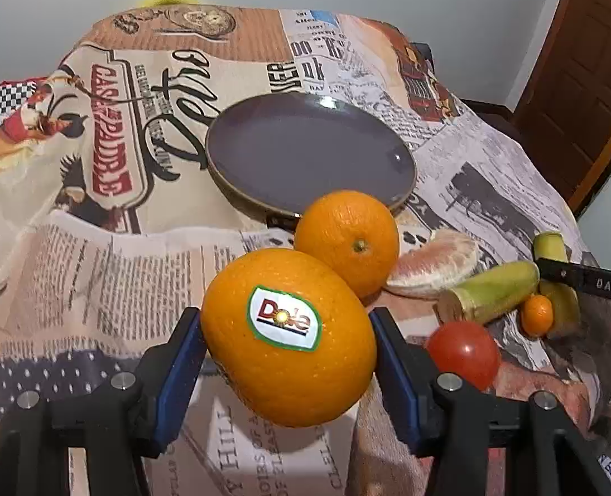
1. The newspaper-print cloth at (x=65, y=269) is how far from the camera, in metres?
about 0.176 metres
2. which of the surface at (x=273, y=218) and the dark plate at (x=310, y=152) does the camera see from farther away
the dark plate at (x=310, y=152)
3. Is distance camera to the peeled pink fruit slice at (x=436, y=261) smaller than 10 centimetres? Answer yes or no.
no
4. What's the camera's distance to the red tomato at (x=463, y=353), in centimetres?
about 16.5 centimetres
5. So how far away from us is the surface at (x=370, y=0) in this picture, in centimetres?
about 120.3 centimetres
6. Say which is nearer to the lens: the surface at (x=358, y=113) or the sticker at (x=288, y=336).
the sticker at (x=288, y=336)
